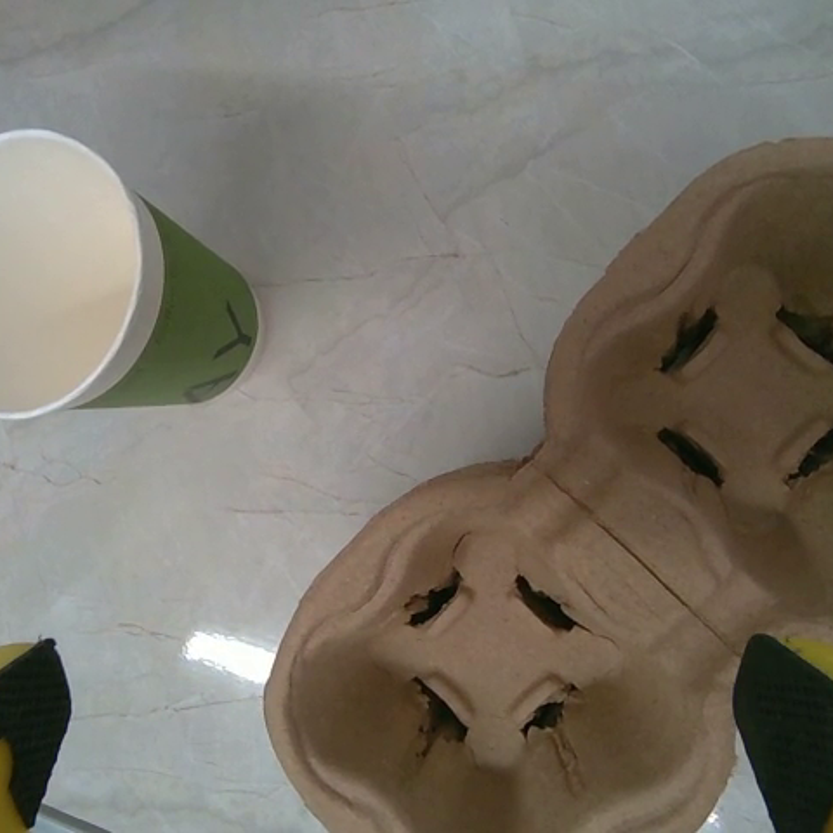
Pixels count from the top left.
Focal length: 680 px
Question: Tap the brown pulp cup carrier near (589,521) on its side nearest the single lidless green cup near (181,321). Does it scoot right or left as the camera sees it?
Answer: right

Question: If this image were split down the middle into two tiles, which tile would hold the single lidless green cup near (181,321), left or right?
Answer: left

Question: Scanning this photo from bottom to top, which do you reach first, the single lidless green cup near (181,321) or the brown pulp cup carrier near (589,521)?
Answer: the brown pulp cup carrier

